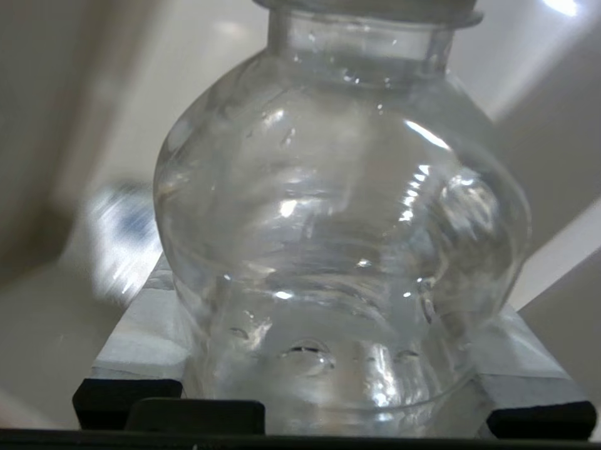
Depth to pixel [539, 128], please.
30 cm

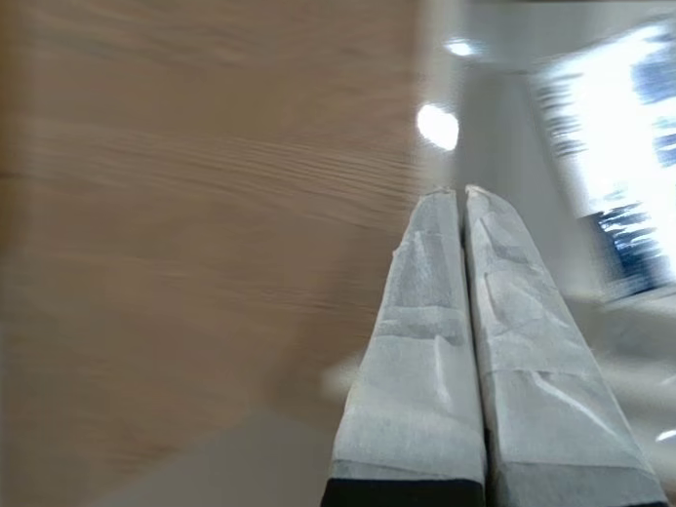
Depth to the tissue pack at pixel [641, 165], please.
43 cm

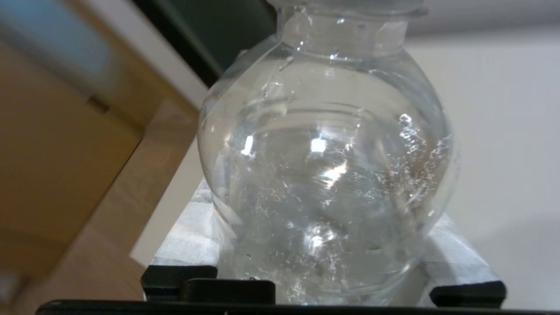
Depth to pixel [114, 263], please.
124 cm

